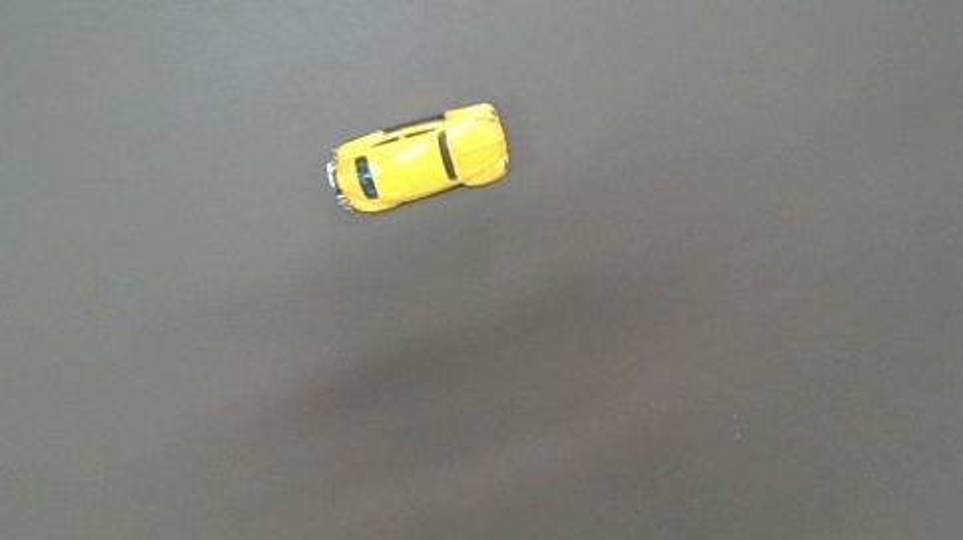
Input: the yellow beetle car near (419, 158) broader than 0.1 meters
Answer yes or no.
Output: No.
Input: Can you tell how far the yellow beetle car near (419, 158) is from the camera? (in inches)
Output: 17.9 inches.
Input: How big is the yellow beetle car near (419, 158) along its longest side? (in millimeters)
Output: 111 millimeters.
